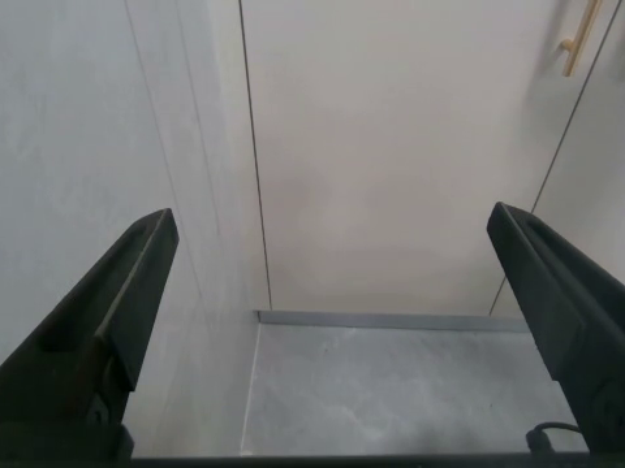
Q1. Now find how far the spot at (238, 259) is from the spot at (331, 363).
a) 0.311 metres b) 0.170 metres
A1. a

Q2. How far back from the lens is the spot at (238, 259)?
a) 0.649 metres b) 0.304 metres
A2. a

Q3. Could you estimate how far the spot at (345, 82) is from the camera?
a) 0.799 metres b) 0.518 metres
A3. b

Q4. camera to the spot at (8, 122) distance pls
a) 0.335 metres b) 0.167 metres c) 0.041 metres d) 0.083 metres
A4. b

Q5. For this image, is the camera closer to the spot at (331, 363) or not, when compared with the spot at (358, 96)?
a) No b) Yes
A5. a

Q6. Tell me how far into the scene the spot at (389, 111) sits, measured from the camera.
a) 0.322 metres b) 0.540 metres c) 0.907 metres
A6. b

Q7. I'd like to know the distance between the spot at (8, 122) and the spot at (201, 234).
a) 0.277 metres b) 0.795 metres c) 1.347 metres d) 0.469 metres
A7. a

